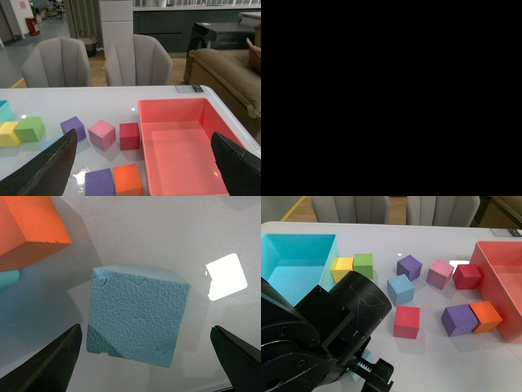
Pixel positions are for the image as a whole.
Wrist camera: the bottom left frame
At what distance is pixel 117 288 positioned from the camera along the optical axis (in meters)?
0.10

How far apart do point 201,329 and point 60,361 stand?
143 mm

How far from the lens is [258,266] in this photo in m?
0.15

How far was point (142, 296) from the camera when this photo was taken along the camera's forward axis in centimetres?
9.9

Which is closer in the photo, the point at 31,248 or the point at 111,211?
the point at 31,248

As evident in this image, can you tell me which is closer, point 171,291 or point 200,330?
point 171,291

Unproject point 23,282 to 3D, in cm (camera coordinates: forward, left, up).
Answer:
(18.3, 12.1, 1.6)

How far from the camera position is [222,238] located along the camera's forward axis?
0.15 m

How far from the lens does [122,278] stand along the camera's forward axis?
9.8cm

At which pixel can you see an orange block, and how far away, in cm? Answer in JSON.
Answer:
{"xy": [28, 228], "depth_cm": 10.7}

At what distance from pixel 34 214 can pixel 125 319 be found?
0.334ft

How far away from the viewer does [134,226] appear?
0.15 m

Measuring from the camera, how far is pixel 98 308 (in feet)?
0.34

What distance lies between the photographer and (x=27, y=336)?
0.20 meters

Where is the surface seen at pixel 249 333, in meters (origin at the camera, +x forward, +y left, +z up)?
(0.165, -0.122, -0.037)

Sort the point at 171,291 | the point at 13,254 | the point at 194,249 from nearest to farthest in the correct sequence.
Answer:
1. the point at 171,291
2. the point at 13,254
3. the point at 194,249

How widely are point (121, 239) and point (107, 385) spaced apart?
17.3 centimetres

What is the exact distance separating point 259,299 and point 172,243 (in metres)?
0.10

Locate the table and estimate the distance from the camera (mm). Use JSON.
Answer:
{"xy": [163, 232], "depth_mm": 153}
